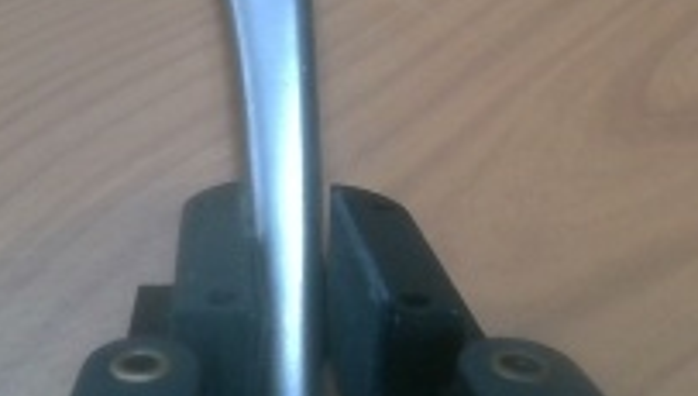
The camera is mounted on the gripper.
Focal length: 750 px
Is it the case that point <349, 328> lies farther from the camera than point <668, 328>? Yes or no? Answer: no
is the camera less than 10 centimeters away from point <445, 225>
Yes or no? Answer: no
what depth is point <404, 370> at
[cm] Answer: 7.8 centimeters
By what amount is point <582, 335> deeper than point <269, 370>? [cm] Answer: 3.4 centimeters
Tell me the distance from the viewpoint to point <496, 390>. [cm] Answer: 7.0 centimeters
